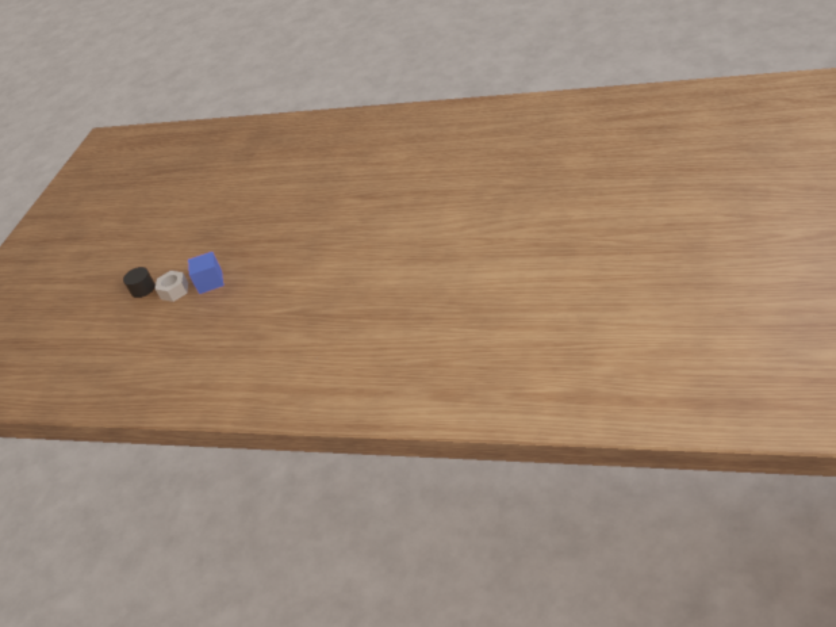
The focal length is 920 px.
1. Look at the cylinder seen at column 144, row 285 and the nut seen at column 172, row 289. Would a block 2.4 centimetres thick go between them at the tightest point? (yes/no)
no
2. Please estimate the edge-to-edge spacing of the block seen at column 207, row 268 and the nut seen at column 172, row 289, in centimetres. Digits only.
1.2
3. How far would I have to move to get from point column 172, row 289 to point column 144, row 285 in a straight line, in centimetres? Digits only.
4.4
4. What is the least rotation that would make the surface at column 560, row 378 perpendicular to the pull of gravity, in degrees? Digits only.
0
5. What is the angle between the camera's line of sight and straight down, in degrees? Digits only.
48
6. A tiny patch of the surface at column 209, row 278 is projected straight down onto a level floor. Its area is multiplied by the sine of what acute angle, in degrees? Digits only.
0
